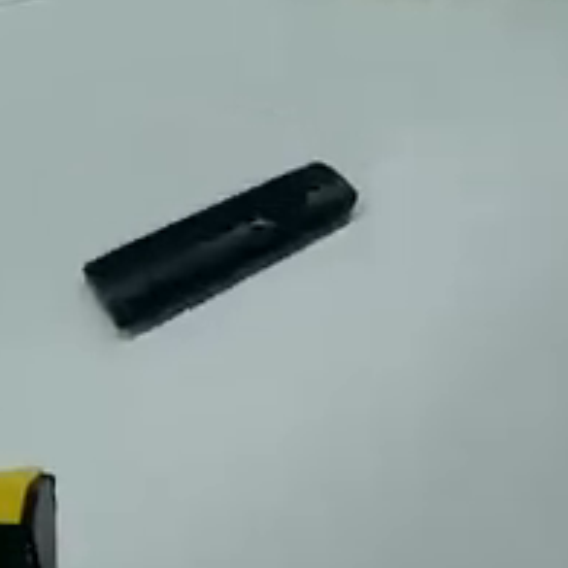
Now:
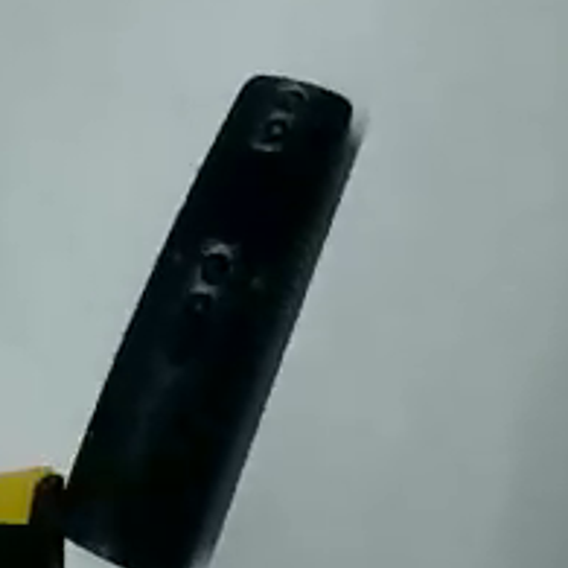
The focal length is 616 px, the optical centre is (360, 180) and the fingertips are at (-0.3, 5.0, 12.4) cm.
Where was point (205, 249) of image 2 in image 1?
[254, 219]
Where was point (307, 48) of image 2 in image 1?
[365, 166]
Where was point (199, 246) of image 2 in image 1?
[243, 213]
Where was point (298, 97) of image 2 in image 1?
[336, 182]
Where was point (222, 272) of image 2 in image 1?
[254, 233]
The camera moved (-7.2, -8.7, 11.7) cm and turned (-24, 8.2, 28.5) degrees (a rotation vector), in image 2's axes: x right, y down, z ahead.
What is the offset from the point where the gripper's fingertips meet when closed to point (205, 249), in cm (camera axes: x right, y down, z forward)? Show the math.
Same point in image 1: (254, 219)
Lens distortion: small
Without the rotation = (254, 219) rotated by (24, -8.2, -28.5) degrees = (124, 34)
Shift in y = 34 - 249 = -215 px
Pixels from centre = 34 - 180 = -146 px
Depth = (focal length · move down - pixels from centre · move ahead) / shift = (616 · (-8.7) - (-146) · 11.7) / (-215) = (-5359.2 - (-1708.2)) / (-215) = -3651 / (-215) = 17.0 cm
Right of the camera = (x - centre x) · depth / focal length = (205 - 360) · 17.0 / 616 = -4.3 cm
Down from the camera = (y - centre y) · depth / focal length = (249 - 180) · 17.0 / 616 = 1.9 cm
Offset = (right, down, depth) - fingertips = (-4.3, 1.9, 17.0) - (-0.3, 5.0, 12.4) = (-4.0, -3.1, 4.6) cm
If I closed now, would that point be between the fingertips? no
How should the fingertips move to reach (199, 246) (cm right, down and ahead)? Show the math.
Same point in image 1: (243, 213)
Lens distortion: small
Without the rotation = (243, 213) rotated by (24, -8.2, -28.5) degrees = (109, 34)
Shift in y = 34 - 246 = -212 px
Pixels from centre = 34 - 180 = -146 px
Depth = (focal length · move down - pixels from centre · move ahead) / shift = (616 · (-8.7) - (-146) · 11.7) / (-212) = (-5359.2 - (-1708.2)) / (-212) = -3651 / (-212) = 17.2 cm
Right of the camera = (x - centre x) · depth / focal length = (199 - 360) · 17.2 / 616 = -4.5 cm
Down from the camera = (y - centre y) · depth / focal length = (246 - 180) · 17.2 / 616 = 1.8 cm
Offset = (right, down, depth) - fingertips = (-4.5, 1.8, 17.2) - (-0.3, 5.0, 12.4) = (-4.2, -3.2, 4.8) cm
If I closed now, would that point be between the fingertips? no
